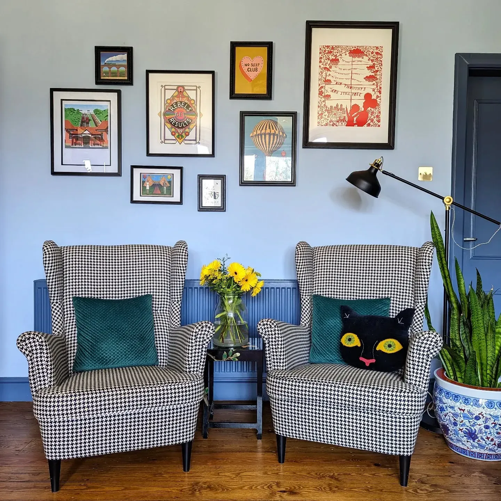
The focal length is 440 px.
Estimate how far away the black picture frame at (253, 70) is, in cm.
267.8
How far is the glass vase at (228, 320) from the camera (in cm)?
227.3
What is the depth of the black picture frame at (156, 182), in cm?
272.1
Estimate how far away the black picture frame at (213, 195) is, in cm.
273.0
